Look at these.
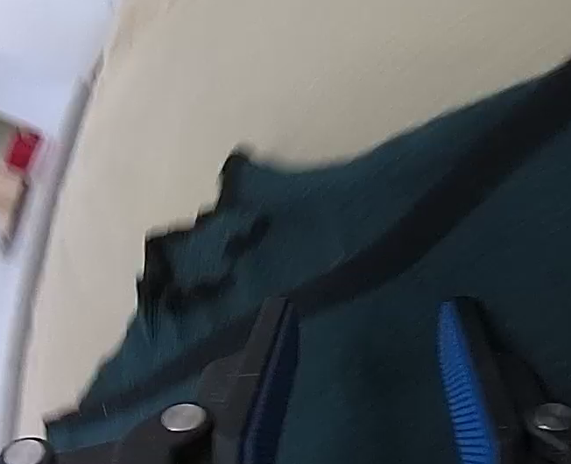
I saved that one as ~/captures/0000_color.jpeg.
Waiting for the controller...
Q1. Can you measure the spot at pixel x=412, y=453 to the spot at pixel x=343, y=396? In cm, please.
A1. 2.4 cm.

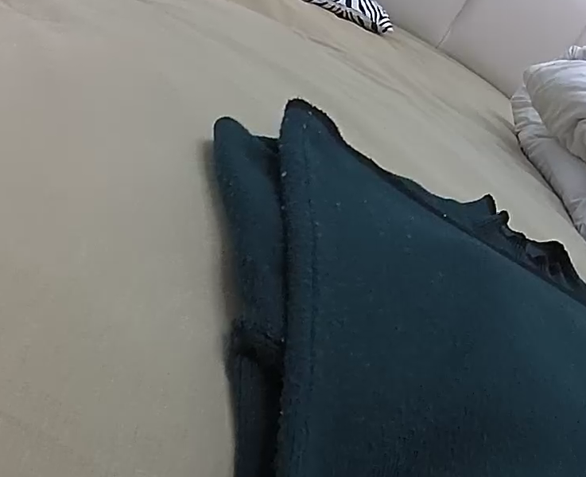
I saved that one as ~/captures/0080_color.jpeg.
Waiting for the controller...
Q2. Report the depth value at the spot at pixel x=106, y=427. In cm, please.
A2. 11.1 cm.

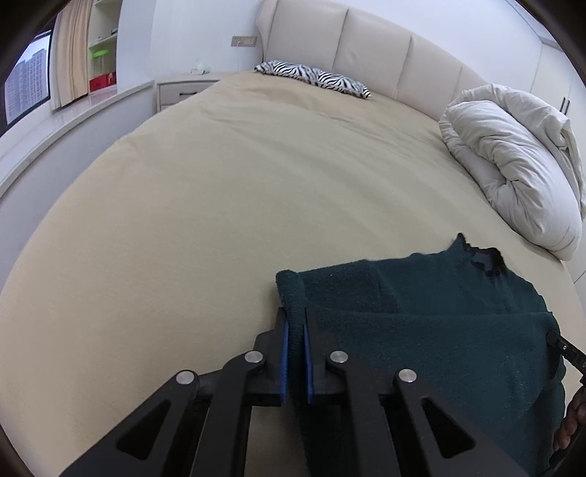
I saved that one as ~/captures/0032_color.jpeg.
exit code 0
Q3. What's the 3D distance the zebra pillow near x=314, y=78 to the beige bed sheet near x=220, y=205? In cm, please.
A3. 111.7 cm.

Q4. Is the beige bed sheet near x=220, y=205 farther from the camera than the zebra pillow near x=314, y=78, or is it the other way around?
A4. The zebra pillow.

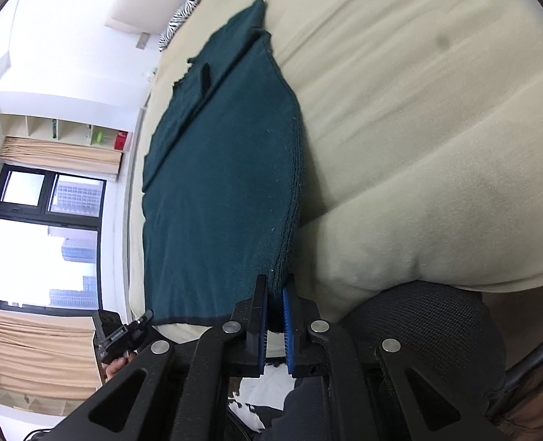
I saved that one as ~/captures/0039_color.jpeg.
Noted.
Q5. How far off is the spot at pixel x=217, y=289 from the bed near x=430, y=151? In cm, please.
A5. 23.7 cm.

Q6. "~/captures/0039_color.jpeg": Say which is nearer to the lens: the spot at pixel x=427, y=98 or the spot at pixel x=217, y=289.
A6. The spot at pixel x=427, y=98.

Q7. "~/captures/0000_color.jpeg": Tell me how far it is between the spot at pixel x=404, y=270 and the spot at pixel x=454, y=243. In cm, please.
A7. 1.5 cm.

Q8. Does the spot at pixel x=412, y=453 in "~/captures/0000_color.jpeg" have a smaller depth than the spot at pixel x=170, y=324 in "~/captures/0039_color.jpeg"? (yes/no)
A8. Yes.

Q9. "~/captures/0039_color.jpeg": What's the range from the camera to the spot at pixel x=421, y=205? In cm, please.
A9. 11.0 cm.

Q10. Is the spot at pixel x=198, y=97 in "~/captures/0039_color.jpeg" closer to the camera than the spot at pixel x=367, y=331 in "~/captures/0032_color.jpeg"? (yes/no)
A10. No.

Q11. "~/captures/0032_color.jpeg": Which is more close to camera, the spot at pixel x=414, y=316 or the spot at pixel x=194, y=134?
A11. The spot at pixel x=414, y=316.

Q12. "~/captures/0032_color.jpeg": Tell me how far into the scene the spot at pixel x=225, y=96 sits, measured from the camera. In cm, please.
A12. 45.7 cm.

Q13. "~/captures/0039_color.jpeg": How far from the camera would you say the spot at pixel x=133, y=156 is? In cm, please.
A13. 164.3 cm.

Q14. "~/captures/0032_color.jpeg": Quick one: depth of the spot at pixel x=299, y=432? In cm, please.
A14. 9.1 cm.

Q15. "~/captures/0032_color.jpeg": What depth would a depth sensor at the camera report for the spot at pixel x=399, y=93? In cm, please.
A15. 109.5 cm.

